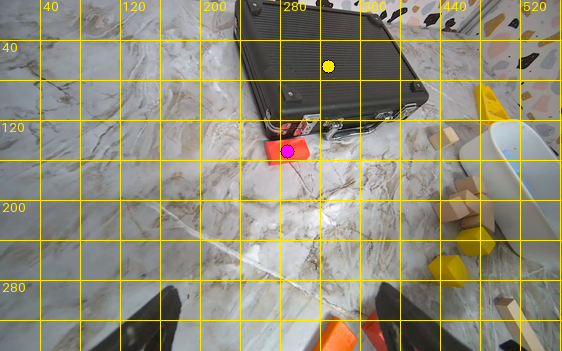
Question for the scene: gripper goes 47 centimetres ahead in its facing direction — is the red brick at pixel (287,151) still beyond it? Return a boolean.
false
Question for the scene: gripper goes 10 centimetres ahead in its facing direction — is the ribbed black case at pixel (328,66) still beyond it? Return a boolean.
true
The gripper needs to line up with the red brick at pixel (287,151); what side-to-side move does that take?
right: 1.4 centimetres
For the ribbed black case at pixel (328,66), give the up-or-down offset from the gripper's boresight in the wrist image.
up: 10.0 centimetres
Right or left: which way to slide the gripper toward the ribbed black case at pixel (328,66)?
right
